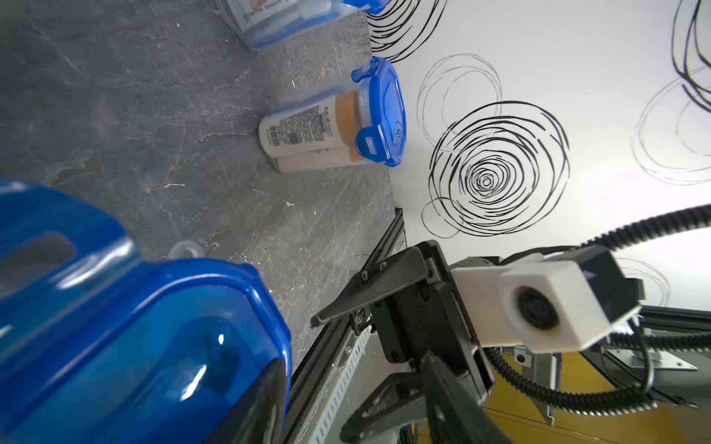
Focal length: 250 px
Q1. hand lined up w/ the container located at (344, 127) to within 3 cm?
A1. No

